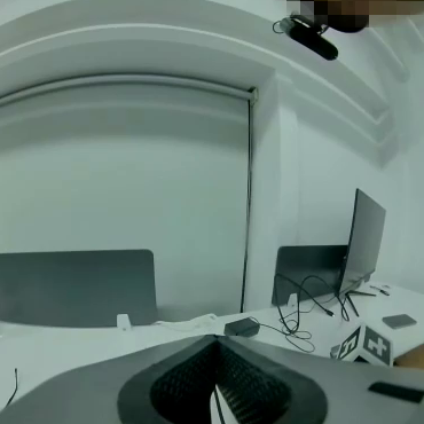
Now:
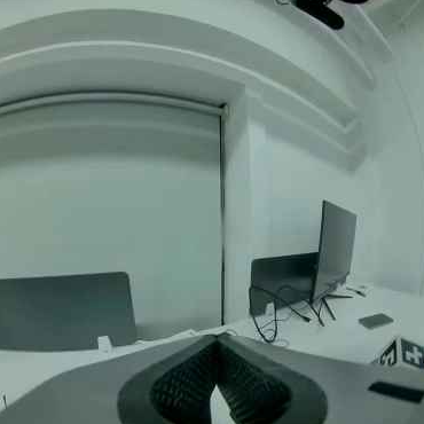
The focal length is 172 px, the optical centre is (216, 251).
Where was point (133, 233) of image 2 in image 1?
[158, 214]
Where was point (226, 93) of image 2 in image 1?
[255, 77]
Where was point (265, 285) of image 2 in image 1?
[290, 275]
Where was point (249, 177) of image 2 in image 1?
[279, 162]
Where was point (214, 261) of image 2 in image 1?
[238, 248]
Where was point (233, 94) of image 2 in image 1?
[262, 78]
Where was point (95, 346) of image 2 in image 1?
[114, 324]
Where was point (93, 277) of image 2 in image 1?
[117, 254]
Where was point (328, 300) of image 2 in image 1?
[351, 296]
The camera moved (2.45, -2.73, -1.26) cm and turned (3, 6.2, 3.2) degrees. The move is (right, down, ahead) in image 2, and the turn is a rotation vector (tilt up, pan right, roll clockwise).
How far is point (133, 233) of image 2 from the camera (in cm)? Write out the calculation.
Match in image 1: (158, 214)
Lens distortion: too large to triangulate
Depth by eye ≈ 70.6 cm
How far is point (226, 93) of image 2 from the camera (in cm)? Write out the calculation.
Match in image 1: (255, 77)
Lens distortion: too large to triangulate
Depth by eye ≈ 67.3 cm
